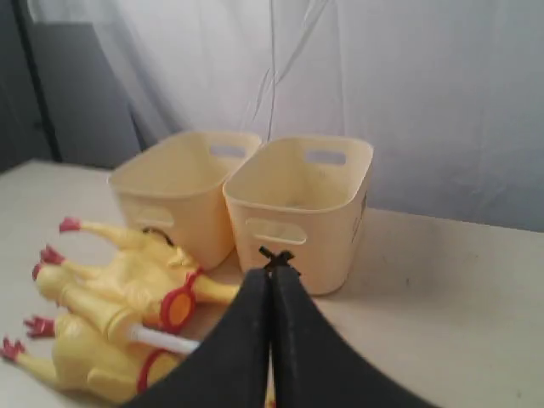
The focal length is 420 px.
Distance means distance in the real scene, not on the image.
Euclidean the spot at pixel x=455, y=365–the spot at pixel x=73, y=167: 943 mm
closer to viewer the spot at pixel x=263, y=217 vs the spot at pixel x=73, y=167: the spot at pixel x=263, y=217
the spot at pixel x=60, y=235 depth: 758 mm
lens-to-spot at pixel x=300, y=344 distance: 77 mm
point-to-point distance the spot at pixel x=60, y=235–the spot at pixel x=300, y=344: 782 mm
